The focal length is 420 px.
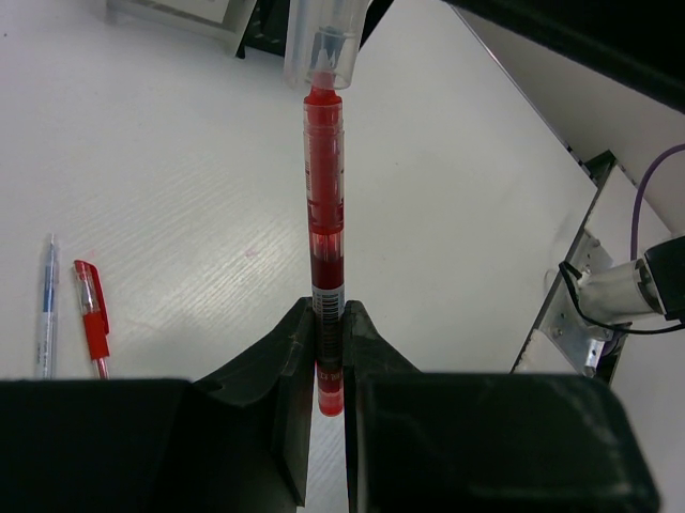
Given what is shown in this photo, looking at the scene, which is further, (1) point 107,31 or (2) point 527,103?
(2) point 527,103

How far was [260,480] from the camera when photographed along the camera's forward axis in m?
0.064

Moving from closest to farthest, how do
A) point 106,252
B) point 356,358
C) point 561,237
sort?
1. point 356,358
2. point 106,252
3. point 561,237

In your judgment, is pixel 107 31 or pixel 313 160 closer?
pixel 313 160

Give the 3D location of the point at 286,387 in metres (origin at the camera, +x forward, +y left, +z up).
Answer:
(0.075, 0.011, -0.023)

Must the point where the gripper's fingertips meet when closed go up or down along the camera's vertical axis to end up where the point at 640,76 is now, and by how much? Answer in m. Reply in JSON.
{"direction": "up", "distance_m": 0.048}

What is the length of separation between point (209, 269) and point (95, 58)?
193 mm

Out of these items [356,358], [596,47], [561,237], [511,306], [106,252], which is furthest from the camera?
[561,237]

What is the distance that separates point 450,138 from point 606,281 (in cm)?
24.7

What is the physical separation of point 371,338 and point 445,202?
387 millimetres

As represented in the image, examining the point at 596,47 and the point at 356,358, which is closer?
the point at 596,47

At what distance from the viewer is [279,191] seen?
14.46 inches

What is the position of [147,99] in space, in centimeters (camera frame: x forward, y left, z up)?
(33.6, 16.1, 13.1)

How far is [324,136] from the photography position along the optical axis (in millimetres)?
96

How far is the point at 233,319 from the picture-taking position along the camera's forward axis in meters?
0.311

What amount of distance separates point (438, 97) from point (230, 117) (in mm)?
281

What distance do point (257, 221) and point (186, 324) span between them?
0.334 feet

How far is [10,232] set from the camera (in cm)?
26.1

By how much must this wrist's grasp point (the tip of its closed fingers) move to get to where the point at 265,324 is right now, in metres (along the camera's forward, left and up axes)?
(0.172, 0.055, -0.032)

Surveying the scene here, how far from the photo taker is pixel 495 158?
542 millimetres

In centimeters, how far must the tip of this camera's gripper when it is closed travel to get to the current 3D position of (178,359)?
17.9

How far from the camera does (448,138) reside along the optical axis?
50.9 centimetres

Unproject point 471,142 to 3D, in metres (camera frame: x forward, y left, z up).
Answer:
(0.528, -0.160, 0.151)

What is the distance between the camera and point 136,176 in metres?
0.311

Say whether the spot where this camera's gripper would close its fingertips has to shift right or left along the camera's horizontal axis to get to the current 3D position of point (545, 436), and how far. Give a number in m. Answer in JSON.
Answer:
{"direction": "right", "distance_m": 0.021}

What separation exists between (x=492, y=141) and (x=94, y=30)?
454 millimetres

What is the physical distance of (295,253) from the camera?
354 mm
